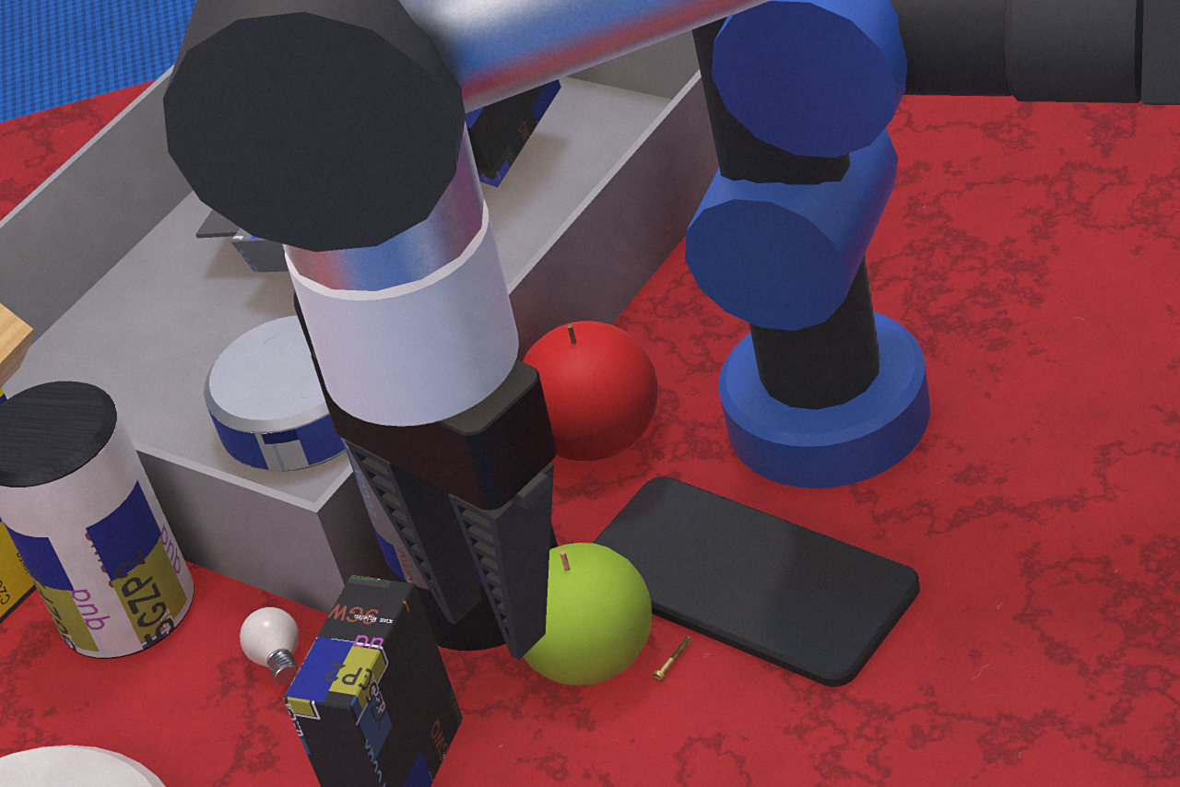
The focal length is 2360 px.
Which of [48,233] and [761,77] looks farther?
[48,233]

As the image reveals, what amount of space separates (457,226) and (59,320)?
0.609m

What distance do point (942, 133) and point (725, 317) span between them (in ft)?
0.577

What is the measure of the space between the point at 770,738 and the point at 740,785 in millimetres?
26

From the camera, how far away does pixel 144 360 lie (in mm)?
1249

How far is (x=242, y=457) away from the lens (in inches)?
45.76

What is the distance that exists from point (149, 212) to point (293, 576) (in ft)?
1.081

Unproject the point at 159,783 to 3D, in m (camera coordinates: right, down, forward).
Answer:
(-0.185, 0.168, 1.013)

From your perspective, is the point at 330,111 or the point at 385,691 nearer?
the point at 330,111

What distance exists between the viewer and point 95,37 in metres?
3.287

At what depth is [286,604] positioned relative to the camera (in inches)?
43.27

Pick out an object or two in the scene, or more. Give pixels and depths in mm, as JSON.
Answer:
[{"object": "bolt", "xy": [670, 661], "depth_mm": 1023}, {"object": "can", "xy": [88, 521], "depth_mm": 1034}]

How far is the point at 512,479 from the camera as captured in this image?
0.792 m

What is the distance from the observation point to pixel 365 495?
101.3 centimetres

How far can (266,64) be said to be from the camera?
660 mm

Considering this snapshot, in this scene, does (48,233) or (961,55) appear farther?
(48,233)

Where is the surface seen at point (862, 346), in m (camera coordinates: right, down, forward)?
(0.123, -0.021, 1.064)

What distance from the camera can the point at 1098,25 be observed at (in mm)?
861
